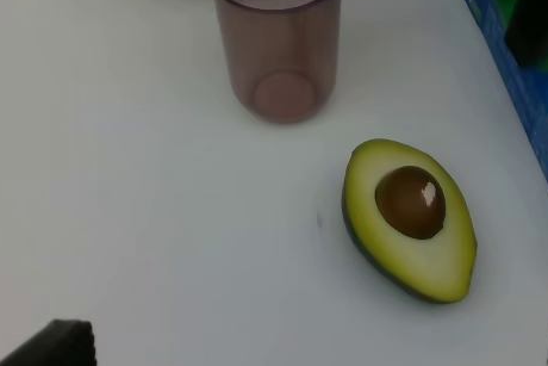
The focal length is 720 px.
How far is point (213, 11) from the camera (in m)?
0.504
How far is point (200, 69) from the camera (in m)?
0.472
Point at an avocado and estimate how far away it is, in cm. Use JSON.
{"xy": [411, 221], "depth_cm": 35.9}
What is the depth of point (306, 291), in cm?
38.3
